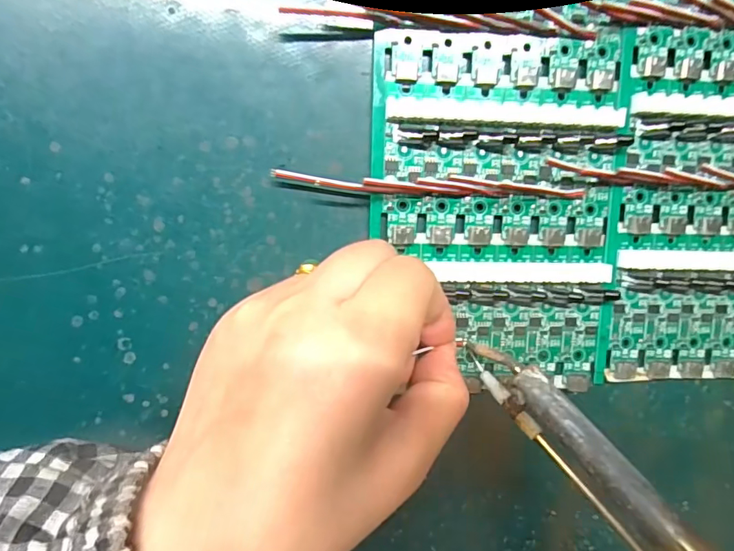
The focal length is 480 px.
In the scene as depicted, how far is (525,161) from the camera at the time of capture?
0.645 ft

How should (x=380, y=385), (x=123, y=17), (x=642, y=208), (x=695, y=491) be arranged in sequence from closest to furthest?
1. (x=380, y=385)
2. (x=123, y=17)
3. (x=642, y=208)
4. (x=695, y=491)

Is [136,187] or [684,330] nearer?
[136,187]

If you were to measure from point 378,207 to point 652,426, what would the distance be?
0.162 meters

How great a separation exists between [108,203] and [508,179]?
159mm

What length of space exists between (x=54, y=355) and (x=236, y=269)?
0.256ft

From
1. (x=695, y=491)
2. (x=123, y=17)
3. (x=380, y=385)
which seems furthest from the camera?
(x=695, y=491)

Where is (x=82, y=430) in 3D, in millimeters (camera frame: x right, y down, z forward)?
(-113, 62, 188)

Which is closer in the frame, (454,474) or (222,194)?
(222,194)

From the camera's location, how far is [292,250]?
194 millimetres

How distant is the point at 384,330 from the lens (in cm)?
13.3

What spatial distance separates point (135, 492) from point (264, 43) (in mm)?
161

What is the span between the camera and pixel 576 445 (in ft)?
0.522

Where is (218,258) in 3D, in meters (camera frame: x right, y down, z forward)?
(-0.060, -0.007, 0.190)

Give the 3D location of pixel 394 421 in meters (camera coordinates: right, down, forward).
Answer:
(0.009, 0.047, 0.153)

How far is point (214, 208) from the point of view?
18.8cm

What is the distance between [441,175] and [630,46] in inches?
3.69

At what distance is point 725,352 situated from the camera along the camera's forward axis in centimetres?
21.6

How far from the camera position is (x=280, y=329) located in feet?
0.446

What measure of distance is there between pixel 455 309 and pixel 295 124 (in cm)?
10.0

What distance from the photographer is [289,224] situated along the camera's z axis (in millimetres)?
192

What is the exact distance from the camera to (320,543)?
12.8 centimetres
